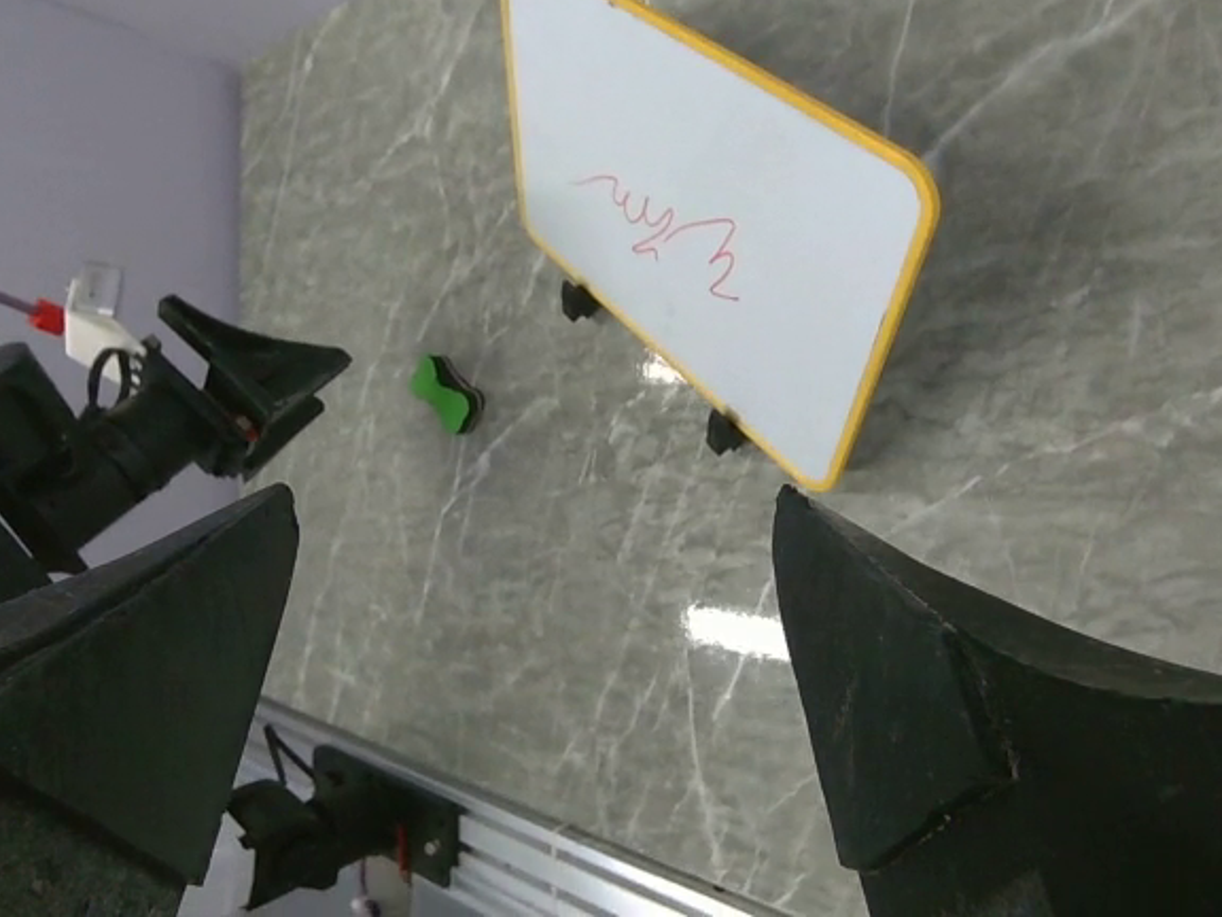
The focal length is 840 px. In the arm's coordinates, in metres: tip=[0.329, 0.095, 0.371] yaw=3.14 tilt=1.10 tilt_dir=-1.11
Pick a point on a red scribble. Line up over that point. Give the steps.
Red scribble: pixel (662, 226)
Where the gripper would land: (1030, 462)
Offset right in the picture ≈ -0.158 m
Offset up in the picture ≈ 0.130 m
Picture right, in the arm's axes = (cos(yaw), sin(yaw)) = (cos(3.14), sin(3.14)) = (-1.000, 0.002)
Picture up, in the arm's axes = (-sin(yaw), cos(yaw)) = (-0.002, -1.000)
Move = offset right × picture right + offset up × picture up = -0.158 × (-1.000, 0.002) + 0.130 × (-0.002, -1.000) = (0.158, -0.130) m
New position = tip + move = (0.329, 0.095) + (0.158, -0.130) = (0.487, -0.035) m
Length of the move = √(0.158² + (-0.130)²) = 0.205 m
Already lined up (within 0.02 m)? 0.205 ≥ 0.02, so no
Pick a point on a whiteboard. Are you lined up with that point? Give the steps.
Whiteboard: pixel (752, 232)
Where the gripper would land: (1030, 462)
Offset right in the picture ≈ -0.092 m
Offset up in the picture ≈ 0.111 m
Picture right, in the arm's axes = (cos(yaw), sin(yaw)) = (cos(3.14), sin(3.14)) = (-1.000, 0.002)
Picture up, in the arm's axes = (-sin(yaw), cos(yaw)) = (-0.002, -1.000)
Move = offset right × picture right + offset up × picture up = -0.092 × (-1.000, 0.002) + 0.111 × (-0.002, -1.000) = (0.092, -0.111) m
New position = tip + move = (0.329, 0.095) + (0.092, -0.111) = (0.421, -0.016) m
Length of the move = √(0.092² + (-0.111)²) = 0.144 m
Lined up (within 0.02 m)? 0.144 ≥ 0.02, so no
